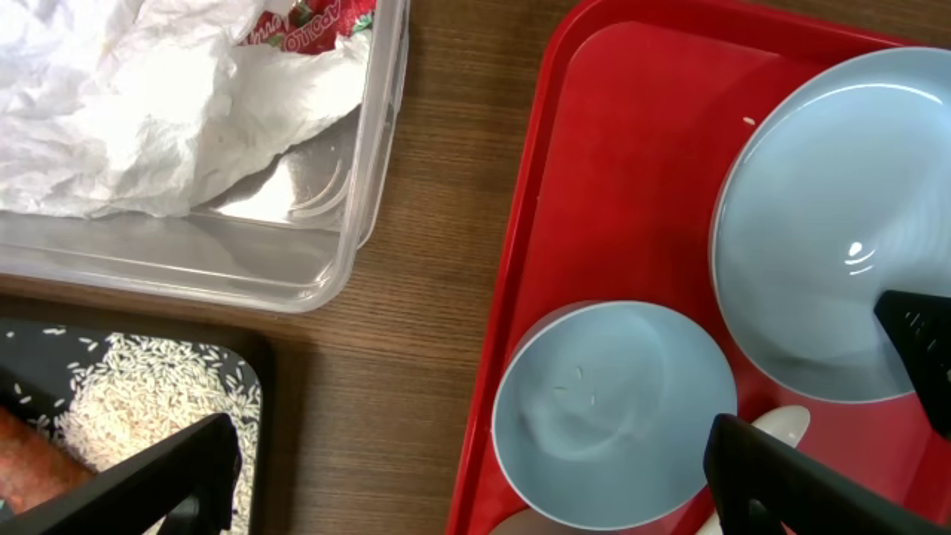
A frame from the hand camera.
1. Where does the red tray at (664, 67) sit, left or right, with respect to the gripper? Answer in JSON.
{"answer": "right"}
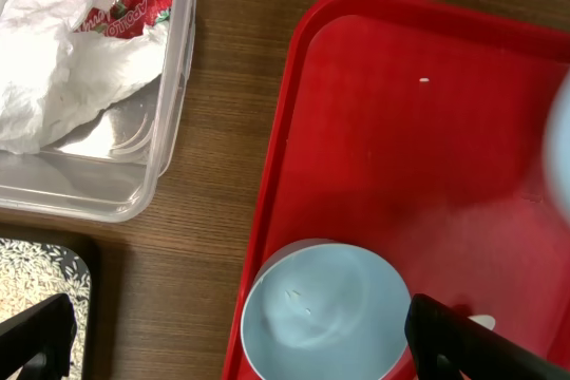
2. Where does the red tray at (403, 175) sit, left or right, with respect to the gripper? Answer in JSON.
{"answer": "right"}
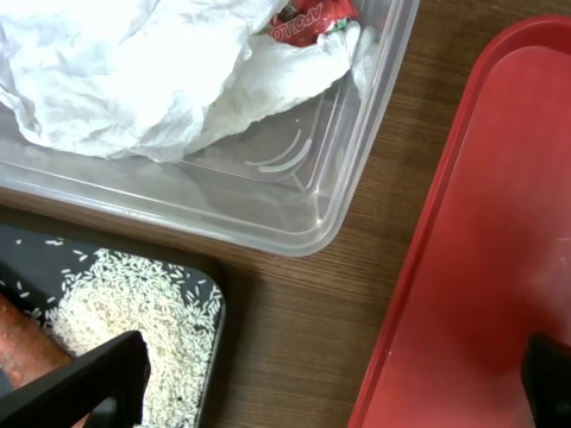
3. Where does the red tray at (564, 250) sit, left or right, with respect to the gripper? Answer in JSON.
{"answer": "right"}
